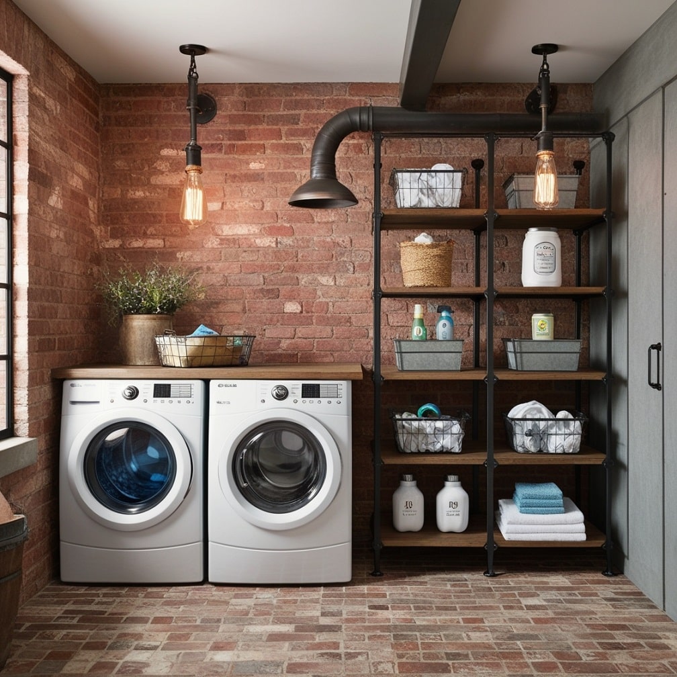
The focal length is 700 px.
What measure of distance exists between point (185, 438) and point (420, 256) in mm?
1395

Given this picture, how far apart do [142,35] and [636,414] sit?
2.84 m

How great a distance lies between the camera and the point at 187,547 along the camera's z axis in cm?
322

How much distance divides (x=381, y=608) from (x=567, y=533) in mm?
1009

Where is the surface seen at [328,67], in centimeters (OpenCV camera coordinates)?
(-5, -139, 361)

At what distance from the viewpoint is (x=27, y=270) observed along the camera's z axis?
120 inches

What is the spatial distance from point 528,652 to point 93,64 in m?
3.35

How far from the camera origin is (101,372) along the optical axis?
10.5 feet

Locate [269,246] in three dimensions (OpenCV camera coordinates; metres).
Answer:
(-0.38, -0.50, 3.86)

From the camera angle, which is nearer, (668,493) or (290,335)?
(668,493)

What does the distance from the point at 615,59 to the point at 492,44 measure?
65 centimetres

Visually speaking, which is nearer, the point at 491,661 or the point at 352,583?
the point at 491,661

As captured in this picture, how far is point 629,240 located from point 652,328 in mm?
491

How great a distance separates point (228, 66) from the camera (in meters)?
3.60

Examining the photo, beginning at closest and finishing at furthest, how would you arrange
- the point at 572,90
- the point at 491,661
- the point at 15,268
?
the point at 491,661, the point at 15,268, the point at 572,90

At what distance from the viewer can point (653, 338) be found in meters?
2.98

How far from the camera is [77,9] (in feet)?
9.73

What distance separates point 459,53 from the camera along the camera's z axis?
11.2ft

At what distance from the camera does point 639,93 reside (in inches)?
124

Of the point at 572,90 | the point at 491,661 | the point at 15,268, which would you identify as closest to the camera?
the point at 491,661

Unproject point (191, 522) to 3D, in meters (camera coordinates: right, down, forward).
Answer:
(-0.67, 0.84, 3.21)

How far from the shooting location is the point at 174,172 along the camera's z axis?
388 centimetres

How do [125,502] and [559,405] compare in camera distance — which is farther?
[559,405]
